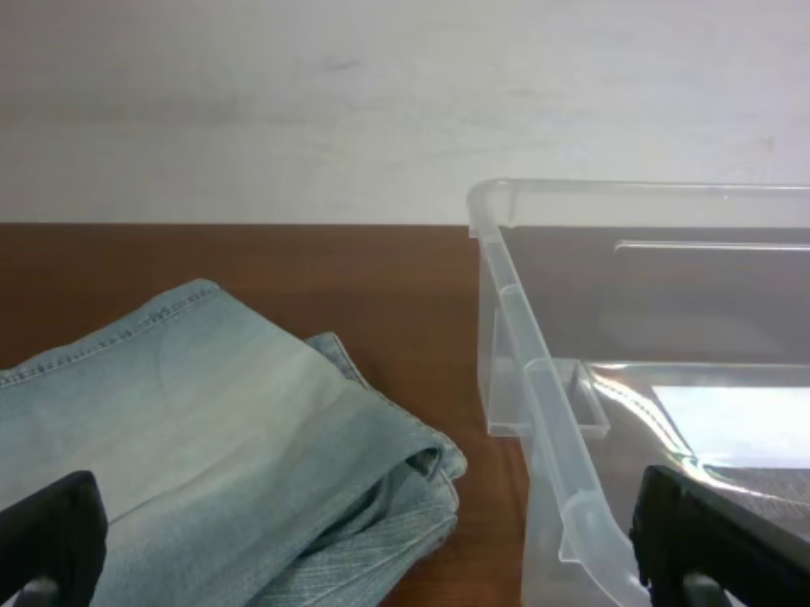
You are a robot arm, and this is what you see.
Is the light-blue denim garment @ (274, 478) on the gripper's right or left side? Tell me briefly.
Left, that's it.
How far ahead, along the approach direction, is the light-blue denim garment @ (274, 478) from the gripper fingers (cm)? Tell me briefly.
13cm along the approach axis.
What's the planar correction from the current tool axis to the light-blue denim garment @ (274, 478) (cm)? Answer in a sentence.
The gripper should go 5cm left and 12cm down.
